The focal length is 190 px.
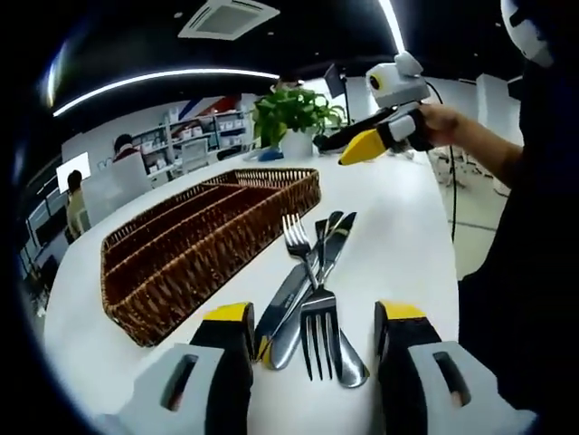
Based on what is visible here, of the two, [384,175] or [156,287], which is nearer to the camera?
[156,287]

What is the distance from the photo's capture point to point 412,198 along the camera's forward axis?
0.979 feet

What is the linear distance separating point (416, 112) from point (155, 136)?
4654 millimetres

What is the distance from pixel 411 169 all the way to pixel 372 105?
4.58 m

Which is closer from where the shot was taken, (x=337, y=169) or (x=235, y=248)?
(x=235, y=248)

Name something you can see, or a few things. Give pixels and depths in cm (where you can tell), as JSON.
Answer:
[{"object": "potted plant", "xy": [294, 113], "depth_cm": 61.8}, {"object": "air vent", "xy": [228, 16]}]

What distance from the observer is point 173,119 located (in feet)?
9.95

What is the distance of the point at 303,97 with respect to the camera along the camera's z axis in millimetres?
586

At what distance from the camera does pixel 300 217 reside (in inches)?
10.90

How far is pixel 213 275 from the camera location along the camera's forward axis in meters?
0.16

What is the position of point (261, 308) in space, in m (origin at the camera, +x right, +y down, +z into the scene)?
(-0.038, 0.071, 0.144)

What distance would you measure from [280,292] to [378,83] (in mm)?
272

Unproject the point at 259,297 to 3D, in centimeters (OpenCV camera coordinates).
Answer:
(-4.3, 6.6, 15.6)

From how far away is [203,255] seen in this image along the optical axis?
14.7cm

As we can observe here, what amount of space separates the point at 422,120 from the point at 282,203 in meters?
0.21

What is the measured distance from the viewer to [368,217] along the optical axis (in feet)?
0.84

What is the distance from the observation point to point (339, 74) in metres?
1.49
